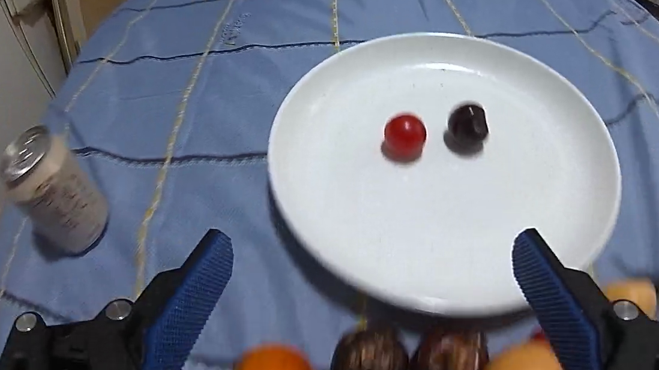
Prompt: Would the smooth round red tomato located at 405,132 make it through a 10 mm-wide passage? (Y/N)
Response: N

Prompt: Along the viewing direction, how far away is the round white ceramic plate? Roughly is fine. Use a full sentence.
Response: The estimated depth of the round white ceramic plate from the camera is 231 mm.

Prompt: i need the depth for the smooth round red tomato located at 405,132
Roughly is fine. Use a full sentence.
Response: From the look of it, the smooth round red tomato located at 405,132 is 259 mm from the camera.

